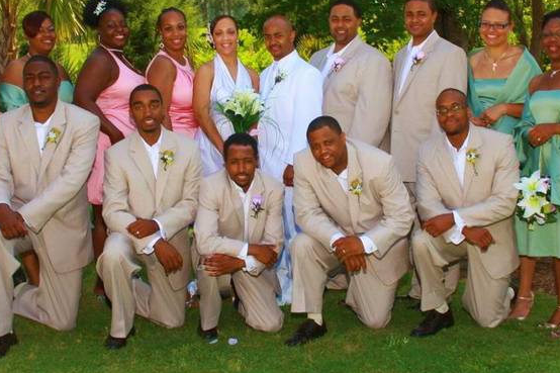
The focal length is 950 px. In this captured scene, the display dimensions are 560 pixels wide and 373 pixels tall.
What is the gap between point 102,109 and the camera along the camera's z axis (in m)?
7.94

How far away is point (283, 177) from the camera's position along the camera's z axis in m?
7.67

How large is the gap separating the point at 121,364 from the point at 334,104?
8.97ft

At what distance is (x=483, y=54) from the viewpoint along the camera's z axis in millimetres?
7490

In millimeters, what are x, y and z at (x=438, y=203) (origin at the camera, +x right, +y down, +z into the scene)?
(1176, 127, 7076)

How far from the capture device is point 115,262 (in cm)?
683

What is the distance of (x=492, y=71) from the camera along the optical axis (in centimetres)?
737

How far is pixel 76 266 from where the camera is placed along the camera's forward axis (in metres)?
7.23

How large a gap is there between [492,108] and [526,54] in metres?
0.51

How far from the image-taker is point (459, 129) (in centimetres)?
692

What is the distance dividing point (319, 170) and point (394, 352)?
1.44 m

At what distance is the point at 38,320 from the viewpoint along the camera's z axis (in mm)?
7340

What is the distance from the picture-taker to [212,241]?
6.90 metres

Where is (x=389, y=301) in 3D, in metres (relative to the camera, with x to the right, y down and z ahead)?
(0.83, 0.87, 7.23)

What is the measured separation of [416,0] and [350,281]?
2.28m

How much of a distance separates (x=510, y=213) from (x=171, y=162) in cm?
254

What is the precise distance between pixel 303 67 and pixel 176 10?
117 cm

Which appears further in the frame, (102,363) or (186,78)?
(186,78)

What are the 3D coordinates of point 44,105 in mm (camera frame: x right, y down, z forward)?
(-1771, -609, 7131)
